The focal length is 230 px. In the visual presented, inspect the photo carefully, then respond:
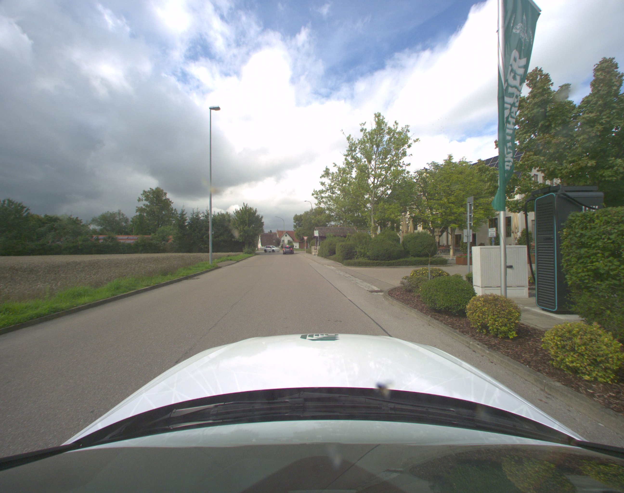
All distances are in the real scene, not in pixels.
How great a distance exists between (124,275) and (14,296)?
403 centimetres

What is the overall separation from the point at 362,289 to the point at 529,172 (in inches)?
283

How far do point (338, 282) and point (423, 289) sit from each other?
5.10 m

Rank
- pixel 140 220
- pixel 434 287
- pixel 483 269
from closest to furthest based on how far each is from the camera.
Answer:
pixel 434 287 < pixel 483 269 < pixel 140 220

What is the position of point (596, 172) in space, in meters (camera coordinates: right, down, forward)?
(7.58, -1.94, 6.32)

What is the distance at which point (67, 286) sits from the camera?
7.57 metres

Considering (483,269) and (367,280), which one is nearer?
(483,269)

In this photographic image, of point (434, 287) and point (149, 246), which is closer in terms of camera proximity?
point (434, 287)

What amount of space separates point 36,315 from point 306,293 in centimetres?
628

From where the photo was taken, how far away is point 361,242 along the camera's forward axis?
16.1 meters

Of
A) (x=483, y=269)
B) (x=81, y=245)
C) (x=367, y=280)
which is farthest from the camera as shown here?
(x=81, y=245)

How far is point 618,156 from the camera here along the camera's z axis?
22.4ft

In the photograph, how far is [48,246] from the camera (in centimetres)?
3797

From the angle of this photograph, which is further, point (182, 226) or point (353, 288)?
point (182, 226)

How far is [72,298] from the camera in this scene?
6601mm

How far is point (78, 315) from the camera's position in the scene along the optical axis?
562cm

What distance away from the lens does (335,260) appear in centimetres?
1928

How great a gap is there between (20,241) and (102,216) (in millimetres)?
37024

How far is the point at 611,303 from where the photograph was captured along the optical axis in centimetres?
275

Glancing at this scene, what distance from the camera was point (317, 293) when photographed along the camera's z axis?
756 centimetres

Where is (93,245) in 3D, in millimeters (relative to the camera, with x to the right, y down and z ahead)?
(-37803, 3, 39550)

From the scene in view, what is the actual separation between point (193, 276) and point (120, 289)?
4.85 meters

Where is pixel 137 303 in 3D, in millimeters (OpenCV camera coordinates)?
(-5181, 1656, 6745)
